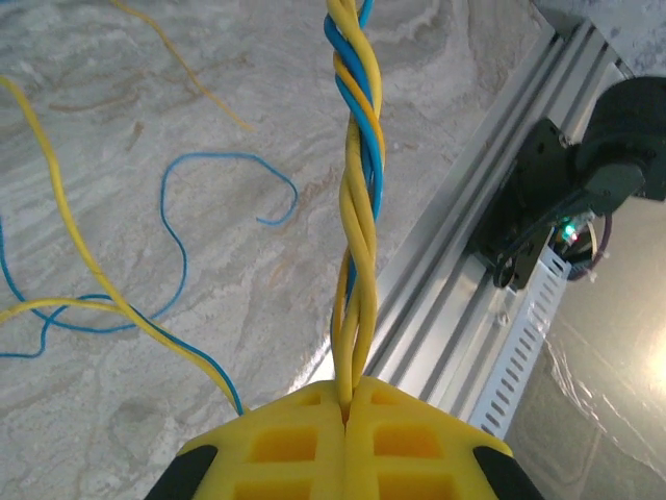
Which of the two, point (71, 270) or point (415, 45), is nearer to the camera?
point (71, 270)

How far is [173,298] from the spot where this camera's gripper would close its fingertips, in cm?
19.5

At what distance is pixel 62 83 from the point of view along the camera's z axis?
0.256m

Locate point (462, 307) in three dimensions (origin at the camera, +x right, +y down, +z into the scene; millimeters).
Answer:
(108, 50, 354)

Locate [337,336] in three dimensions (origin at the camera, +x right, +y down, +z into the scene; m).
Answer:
(0.000, 0.017, 0.081)

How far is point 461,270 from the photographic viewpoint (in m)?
0.363

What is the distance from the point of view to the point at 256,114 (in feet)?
1.013

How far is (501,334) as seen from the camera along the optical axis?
0.363 meters

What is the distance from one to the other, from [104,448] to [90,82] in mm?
225

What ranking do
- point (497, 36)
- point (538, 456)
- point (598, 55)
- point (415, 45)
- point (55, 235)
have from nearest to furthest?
point (55, 235) → point (538, 456) → point (415, 45) → point (497, 36) → point (598, 55)

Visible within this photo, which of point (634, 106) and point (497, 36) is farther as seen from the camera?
point (497, 36)

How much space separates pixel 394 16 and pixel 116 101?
26.9 cm

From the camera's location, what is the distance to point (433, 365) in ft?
1.080

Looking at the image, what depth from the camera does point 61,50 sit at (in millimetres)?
260

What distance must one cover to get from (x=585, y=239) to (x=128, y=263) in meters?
0.442

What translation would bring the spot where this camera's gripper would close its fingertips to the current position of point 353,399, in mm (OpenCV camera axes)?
(2, -6, -13)

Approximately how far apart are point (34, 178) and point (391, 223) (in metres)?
0.246

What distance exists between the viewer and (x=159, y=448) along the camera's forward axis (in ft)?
0.777

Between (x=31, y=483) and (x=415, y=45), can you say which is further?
(x=415, y=45)

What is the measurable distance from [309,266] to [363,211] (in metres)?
0.225

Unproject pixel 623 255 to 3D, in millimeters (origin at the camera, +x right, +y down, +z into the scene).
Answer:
(327, 6, 462)

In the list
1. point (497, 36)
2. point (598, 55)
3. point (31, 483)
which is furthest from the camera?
point (598, 55)

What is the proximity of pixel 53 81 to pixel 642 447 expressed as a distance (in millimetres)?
591

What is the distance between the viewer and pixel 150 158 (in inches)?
10.60

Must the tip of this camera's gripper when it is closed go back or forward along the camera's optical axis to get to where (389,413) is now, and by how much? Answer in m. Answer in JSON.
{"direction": "back", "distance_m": 0.019}

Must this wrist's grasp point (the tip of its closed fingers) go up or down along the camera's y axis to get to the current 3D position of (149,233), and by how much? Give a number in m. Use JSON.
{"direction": "up", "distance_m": 0.046}

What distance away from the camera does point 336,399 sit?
8.0 cm
